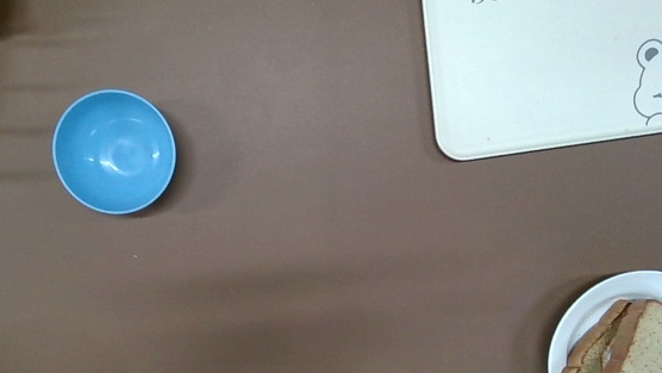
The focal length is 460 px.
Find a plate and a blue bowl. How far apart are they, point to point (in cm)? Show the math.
Plate: pixel (642, 285), depth ≈ 56.0 cm
Blue bowl: pixel (112, 140), depth ≈ 54.6 cm
Gap in the image plane ≈ 66.6 cm
Depth gap = 56.0 - 54.6 = 1.4 cm
Distance = sqrt(gap in the image plane^2 + depth gap^2) = sqrt(66.6^2 + 1.4^2) = 66.6 cm
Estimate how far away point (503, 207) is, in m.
0.569
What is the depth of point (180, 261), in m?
0.574
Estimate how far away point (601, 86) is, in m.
0.550
